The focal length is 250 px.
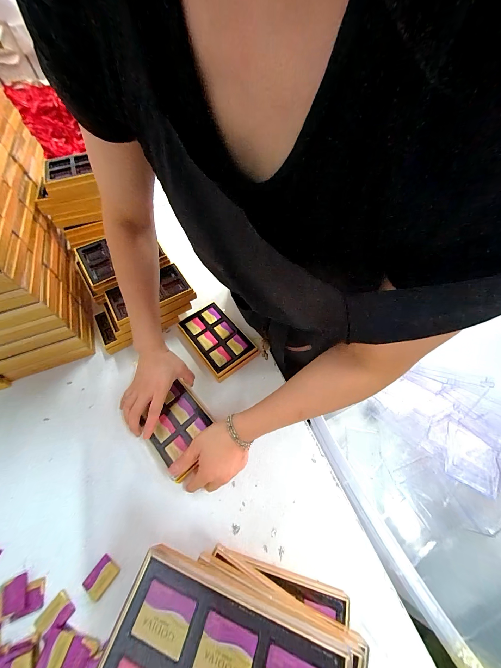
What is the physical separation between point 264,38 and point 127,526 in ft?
1.791

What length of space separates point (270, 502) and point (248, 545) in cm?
6.3

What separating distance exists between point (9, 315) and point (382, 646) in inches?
28.71

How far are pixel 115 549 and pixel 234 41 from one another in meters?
0.560

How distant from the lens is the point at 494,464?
702 millimetres

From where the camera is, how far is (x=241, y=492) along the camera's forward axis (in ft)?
1.341

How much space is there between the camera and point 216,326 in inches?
21.91

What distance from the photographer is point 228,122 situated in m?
0.162

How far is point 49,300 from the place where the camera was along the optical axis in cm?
45.5

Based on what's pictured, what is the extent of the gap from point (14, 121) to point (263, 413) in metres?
0.862

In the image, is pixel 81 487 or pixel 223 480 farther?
pixel 81 487

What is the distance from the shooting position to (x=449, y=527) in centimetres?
70.6

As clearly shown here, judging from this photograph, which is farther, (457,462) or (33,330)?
(457,462)

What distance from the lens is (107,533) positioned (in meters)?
0.383

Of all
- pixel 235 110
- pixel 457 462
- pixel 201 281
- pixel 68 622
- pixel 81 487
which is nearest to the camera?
pixel 235 110

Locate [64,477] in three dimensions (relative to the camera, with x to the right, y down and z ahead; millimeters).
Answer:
(-320, 248, 433)

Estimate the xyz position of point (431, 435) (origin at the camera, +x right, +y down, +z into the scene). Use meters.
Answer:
(0.592, 0.331, 0.821)

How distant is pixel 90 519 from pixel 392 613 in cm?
45.1

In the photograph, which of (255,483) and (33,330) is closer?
(255,483)

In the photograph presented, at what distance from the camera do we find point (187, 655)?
180mm

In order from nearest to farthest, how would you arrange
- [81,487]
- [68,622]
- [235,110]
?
[235,110]
[68,622]
[81,487]

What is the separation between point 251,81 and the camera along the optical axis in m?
0.138

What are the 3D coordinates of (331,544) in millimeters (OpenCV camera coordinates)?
(120, 311, 371)
